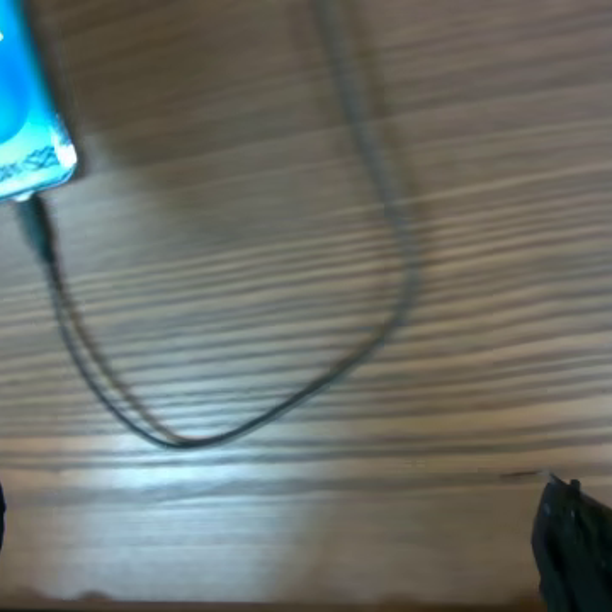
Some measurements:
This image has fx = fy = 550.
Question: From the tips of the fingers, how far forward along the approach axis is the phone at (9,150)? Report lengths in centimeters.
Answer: approximately 20.5cm

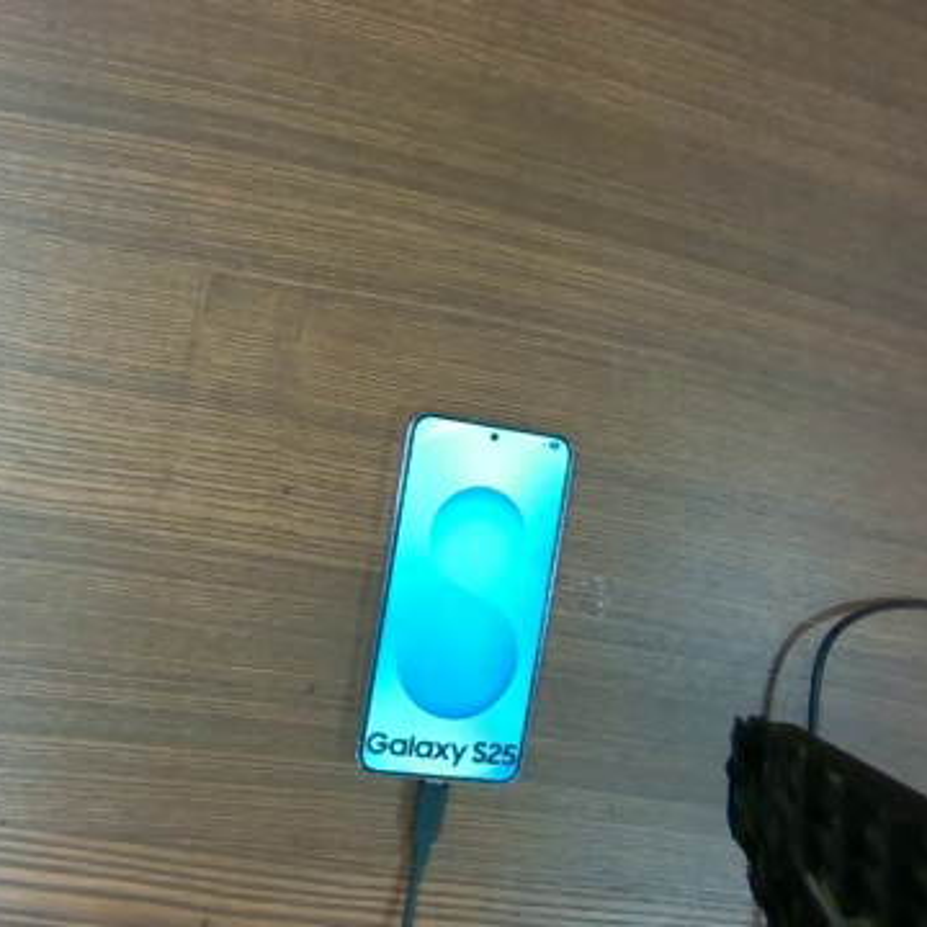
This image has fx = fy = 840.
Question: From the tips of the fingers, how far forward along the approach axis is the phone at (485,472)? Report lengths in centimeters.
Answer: approximately 23.2cm

